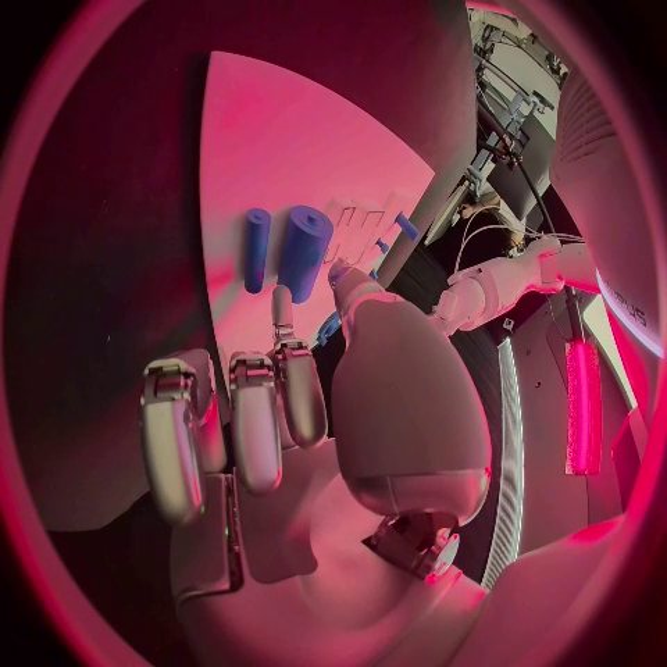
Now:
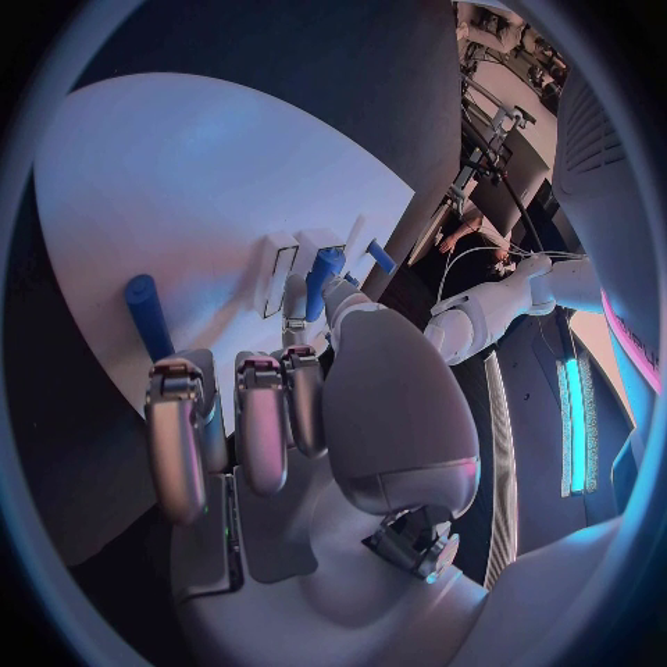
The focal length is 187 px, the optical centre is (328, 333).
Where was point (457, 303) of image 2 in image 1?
[472, 274]
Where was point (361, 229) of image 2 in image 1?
[393, 201]
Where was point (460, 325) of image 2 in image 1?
[473, 293]
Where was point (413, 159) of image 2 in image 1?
[434, 144]
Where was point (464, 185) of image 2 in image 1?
[482, 167]
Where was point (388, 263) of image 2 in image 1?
[413, 231]
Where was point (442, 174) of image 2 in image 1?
[459, 156]
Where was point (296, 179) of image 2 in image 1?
[356, 158]
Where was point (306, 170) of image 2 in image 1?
[363, 152]
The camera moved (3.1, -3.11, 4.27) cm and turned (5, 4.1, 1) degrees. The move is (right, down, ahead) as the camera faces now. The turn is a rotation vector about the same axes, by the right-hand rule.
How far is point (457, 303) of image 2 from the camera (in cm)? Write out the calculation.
Same point in image 1: (472, 274)
Lens distortion: too large to triangulate
Depth ≈ 32.4 cm
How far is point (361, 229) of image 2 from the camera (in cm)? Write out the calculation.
Same point in image 1: (393, 201)
Lens distortion: too large to triangulate
Depth ≈ 19.2 cm
